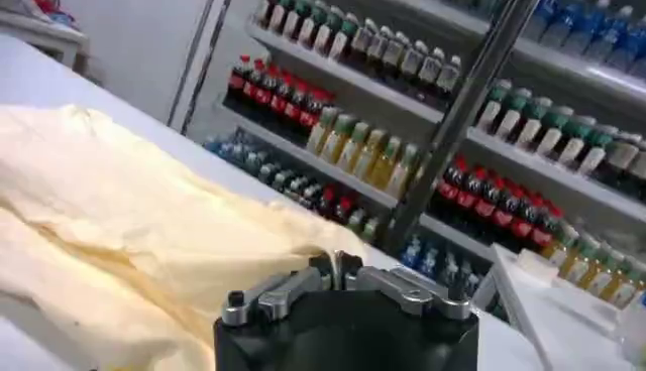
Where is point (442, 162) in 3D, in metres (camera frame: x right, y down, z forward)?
(0.392, -0.098, 1.130)

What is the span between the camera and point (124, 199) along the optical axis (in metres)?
0.369

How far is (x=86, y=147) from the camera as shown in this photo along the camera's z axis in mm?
437

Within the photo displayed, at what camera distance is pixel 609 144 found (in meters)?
1.118

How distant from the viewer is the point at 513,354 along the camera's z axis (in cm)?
44.8

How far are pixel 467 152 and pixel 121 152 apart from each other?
1.332 meters

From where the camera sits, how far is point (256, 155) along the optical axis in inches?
57.84

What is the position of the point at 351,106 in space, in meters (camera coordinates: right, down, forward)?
(0.120, -0.411, 1.608)

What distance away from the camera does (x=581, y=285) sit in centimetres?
116.7

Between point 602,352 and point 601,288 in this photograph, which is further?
point 601,288

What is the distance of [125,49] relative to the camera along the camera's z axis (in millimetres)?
2266

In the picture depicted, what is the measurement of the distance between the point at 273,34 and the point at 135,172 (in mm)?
1089

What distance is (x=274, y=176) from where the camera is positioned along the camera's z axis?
1477 millimetres

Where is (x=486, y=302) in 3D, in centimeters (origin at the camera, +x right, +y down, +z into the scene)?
(49.9, 34.8, 104.1)

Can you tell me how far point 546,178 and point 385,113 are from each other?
743mm

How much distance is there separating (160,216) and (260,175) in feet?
3.508

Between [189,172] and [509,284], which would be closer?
[189,172]

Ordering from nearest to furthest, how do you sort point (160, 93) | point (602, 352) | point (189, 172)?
point (189, 172), point (602, 352), point (160, 93)

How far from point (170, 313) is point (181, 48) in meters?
2.285

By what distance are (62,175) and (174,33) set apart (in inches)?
85.12

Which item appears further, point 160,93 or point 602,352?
point 160,93

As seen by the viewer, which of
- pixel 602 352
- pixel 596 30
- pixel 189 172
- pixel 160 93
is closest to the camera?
pixel 189 172

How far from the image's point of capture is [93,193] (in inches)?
13.93
